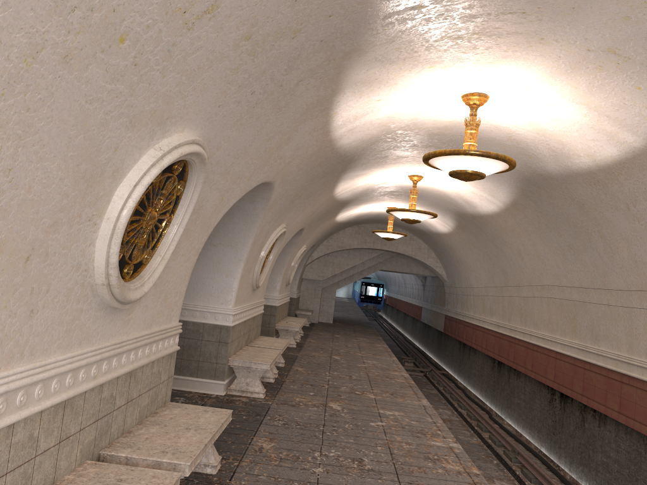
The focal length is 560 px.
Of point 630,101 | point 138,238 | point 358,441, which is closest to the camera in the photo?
point 138,238

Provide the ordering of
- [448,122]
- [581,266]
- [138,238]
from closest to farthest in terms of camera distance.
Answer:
[138,238] < [448,122] < [581,266]

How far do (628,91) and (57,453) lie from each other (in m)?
5.30

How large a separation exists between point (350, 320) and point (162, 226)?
22217mm

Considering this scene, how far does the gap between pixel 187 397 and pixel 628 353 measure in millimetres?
6105

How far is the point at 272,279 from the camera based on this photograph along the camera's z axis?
45.9 feet

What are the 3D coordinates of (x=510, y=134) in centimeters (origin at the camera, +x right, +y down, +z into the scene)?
(242, -140, 727)

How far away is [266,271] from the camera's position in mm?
10098

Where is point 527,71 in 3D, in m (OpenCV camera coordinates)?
(1.95, -1.64, 5.35)

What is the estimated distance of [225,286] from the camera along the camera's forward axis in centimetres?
800

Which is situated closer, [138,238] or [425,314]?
[138,238]

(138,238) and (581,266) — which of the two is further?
(581,266)

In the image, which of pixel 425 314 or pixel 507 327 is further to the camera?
pixel 425 314

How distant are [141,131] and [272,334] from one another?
11286 millimetres

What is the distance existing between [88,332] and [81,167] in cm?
115

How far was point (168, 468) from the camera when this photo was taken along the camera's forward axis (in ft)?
12.1

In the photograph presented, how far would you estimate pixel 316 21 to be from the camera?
3.61 m

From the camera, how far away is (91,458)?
3.59 m

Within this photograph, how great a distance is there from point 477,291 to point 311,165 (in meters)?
10.2

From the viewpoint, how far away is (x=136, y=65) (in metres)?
2.56

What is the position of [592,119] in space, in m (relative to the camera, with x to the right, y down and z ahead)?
(2.81, -1.29, 5.85)

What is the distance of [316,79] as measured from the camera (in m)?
4.60

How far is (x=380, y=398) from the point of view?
9.00 m
